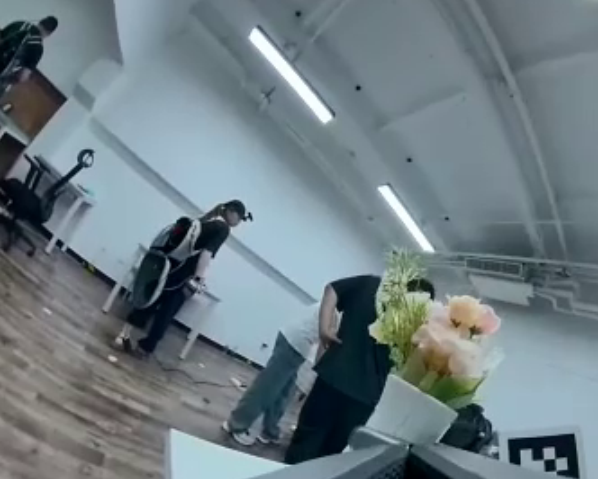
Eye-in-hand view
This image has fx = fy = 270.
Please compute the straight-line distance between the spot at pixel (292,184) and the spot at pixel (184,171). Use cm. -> 156 cm
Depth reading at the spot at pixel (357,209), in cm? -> 480 cm
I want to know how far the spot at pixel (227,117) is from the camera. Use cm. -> 418 cm
